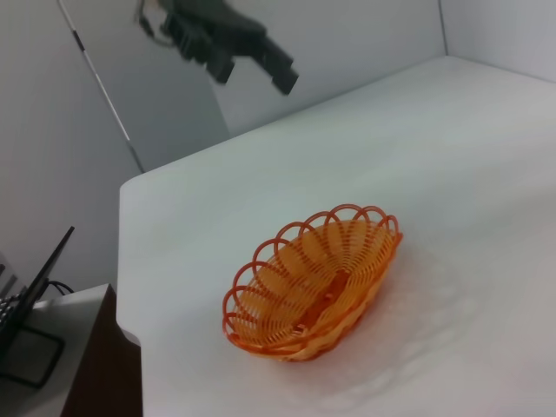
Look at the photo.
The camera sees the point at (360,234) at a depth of 49.2 cm.
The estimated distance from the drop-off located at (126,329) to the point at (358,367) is 24.4 cm.
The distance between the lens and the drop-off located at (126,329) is 51.1 cm.
